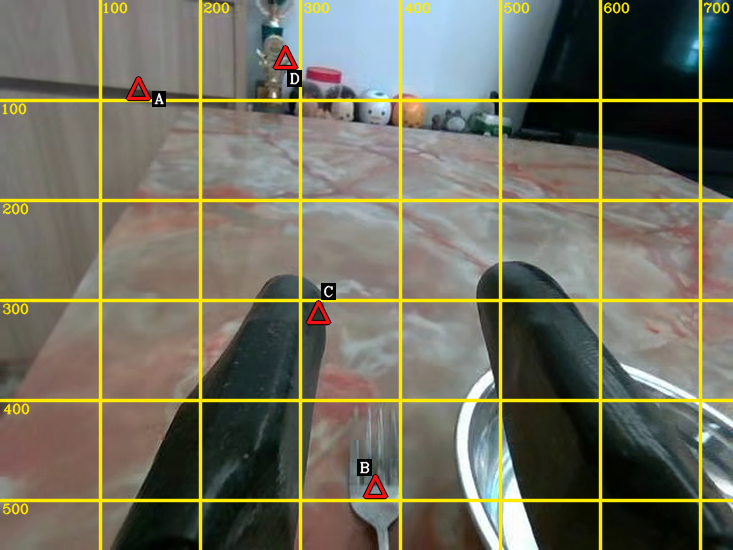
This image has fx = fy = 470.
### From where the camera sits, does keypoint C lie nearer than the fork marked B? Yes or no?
yes

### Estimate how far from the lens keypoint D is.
118.7 cm

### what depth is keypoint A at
76.5 cm

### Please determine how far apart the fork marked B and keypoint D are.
120.2 cm

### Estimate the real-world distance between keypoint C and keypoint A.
82.9 cm

